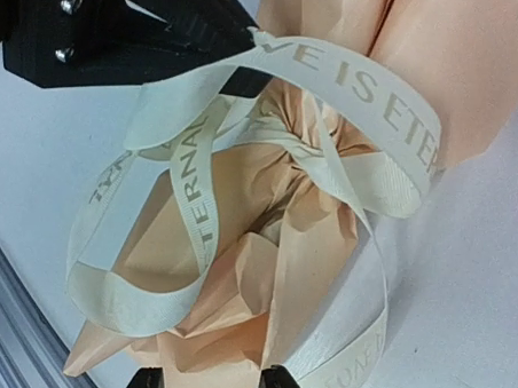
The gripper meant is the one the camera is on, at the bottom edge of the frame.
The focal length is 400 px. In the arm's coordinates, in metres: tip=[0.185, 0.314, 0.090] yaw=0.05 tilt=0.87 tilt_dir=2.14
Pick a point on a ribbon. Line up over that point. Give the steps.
Ribbon: pixel (390, 111)
Going straight down, the gripper lands at: (290, 351)
Offset right in the picture ≈ 0.048 m
Offset up in the picture ≈ 0.072 m
Picture right, in the arm's axes = (cos(yaw), sin(yaw)) = (cos(0.05), sin(0.05)) = (0.999, 0.050)
Picture up, in the arm's axes = (-sin(yaw), cos(yaw)) = (-0.050, 0.999)
Move = offset right × picture right + offset up × picture up = 0.048 × (0.999, 0.050) + 0.072 × (-0.050, 0.999) = (0.044, 0.074) m
New position = tip + move = (0.185, 0.314) + (0.044, 0.074) = (0.229, 0.388) m
Distance to move = √(0.044² + 0.074²) = 0.086 m
Lined up before moving (within 0.02 m)? 0.086 ≥ 0.02, so no
